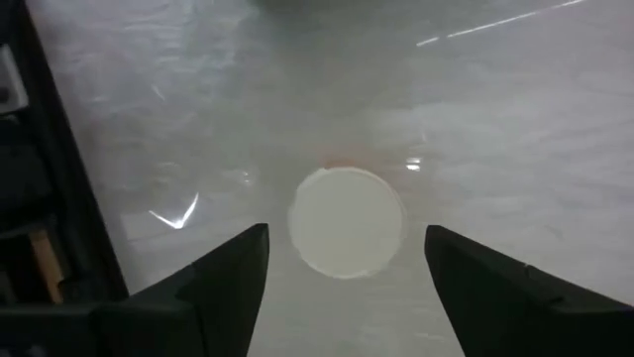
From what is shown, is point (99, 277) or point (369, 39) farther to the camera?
point (99, 277)

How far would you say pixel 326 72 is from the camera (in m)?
0.18

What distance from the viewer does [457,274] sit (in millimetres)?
86

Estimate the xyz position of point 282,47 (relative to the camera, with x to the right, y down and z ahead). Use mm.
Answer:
(-21, -76, 182)

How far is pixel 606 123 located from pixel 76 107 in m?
0.31

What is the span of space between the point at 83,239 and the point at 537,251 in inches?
11.06

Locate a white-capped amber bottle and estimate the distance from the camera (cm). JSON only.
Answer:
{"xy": [346, 220], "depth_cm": 13.2}

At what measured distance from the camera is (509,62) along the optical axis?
176 millimetres

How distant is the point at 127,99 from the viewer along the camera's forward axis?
0.19 meters

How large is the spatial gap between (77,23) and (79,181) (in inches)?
3.73

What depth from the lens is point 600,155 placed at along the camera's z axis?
0.18 metres

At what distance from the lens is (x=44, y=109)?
7.42 inches

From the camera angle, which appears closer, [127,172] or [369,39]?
[369,39]

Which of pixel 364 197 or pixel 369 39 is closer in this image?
pixel 364 197

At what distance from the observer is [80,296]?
20.1cm

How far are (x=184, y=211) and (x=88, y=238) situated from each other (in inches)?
2.46

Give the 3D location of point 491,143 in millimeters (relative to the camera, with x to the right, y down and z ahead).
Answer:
(99, -22, 184)

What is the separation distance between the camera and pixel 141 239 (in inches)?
8.22
